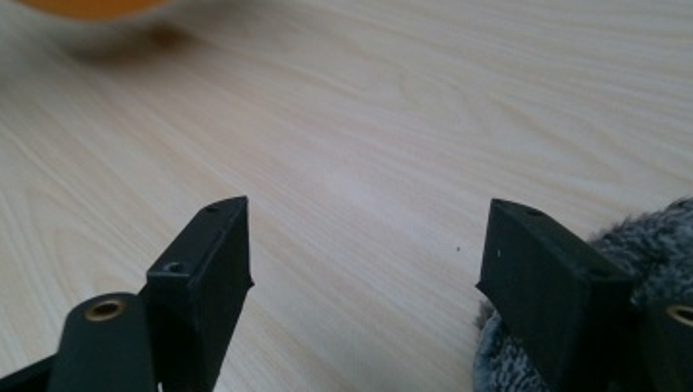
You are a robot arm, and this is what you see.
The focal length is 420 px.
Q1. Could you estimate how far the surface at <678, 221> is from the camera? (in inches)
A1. 4.5 inches

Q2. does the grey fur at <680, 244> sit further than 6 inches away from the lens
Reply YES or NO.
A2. NO

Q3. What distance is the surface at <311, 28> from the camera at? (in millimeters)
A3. 271 millimeters

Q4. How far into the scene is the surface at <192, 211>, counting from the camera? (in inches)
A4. 7.3 inches

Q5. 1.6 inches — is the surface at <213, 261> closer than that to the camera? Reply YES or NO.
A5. NO

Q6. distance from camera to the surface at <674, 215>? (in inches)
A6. 4.6 inches

